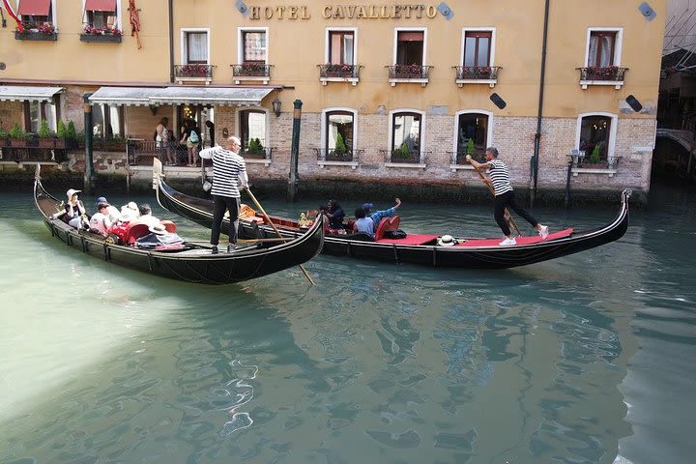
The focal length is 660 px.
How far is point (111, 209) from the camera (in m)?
6.691
